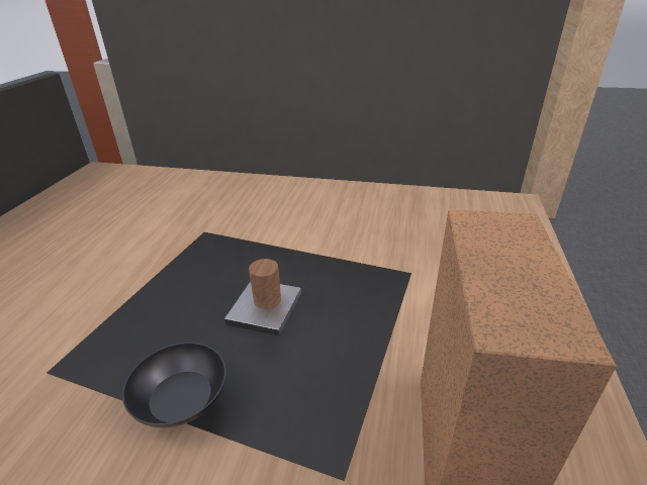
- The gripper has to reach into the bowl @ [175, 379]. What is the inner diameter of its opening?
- 9 cm
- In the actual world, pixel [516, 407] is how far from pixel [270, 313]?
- 31 cm
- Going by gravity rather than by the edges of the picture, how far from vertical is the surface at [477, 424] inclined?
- 0 deg
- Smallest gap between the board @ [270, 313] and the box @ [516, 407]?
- 15 cm
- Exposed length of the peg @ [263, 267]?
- 5 cm
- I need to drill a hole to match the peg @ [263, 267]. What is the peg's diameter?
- 3 cm
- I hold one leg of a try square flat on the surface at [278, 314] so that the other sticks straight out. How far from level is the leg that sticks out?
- 89 deg
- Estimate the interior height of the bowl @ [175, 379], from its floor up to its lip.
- 2 cm
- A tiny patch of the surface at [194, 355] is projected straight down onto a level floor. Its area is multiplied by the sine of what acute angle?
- 35 deg
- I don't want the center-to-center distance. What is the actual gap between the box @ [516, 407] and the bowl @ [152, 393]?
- 17 cm
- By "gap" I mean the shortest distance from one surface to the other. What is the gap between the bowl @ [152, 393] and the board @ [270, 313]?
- 6 cm
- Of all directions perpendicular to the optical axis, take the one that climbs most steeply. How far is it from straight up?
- 34 deg
